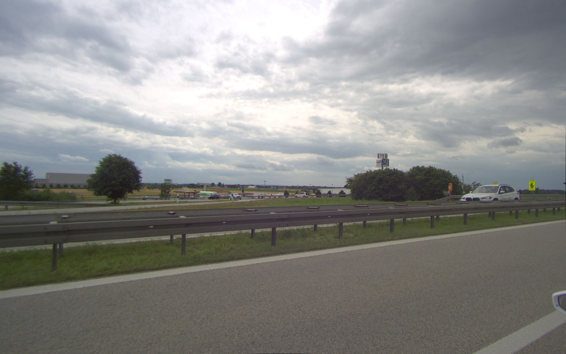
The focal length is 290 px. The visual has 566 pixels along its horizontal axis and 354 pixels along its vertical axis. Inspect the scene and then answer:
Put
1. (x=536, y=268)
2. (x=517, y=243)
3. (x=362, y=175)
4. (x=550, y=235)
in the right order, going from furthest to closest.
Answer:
1. (x=362, y=175)
2. (x=550, y=235)
3. (x=517, y=243)
4. (x=536, y=268)

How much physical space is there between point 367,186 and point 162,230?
46.7m

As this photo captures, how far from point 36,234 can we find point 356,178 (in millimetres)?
50334

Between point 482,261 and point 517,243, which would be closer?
point 482,261

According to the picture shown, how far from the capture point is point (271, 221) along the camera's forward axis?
6.28 metres

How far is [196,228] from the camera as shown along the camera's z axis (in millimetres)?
5446

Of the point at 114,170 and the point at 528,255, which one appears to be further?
the point at 114,170

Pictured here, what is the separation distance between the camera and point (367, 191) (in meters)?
48.9

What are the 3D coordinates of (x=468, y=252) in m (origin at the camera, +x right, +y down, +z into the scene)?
(3.85, 1.47, 6.08)

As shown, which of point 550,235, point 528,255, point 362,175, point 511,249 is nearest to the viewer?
point 528,255

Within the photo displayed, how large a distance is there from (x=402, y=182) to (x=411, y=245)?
148 ft

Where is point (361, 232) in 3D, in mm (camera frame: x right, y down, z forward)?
(2150, 1435, 8161)

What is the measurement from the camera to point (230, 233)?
766 cm

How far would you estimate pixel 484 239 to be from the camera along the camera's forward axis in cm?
748

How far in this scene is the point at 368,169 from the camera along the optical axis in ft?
165

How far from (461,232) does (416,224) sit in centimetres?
178

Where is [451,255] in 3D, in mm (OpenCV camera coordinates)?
(3359, 1479, 5868)

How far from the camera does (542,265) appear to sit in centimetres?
524

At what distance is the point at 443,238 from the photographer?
7519 mm

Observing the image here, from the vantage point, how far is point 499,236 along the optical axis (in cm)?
799

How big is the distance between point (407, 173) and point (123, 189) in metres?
45.4

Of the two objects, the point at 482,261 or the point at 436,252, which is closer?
the point at 482,261

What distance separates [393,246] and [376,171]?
46.3m
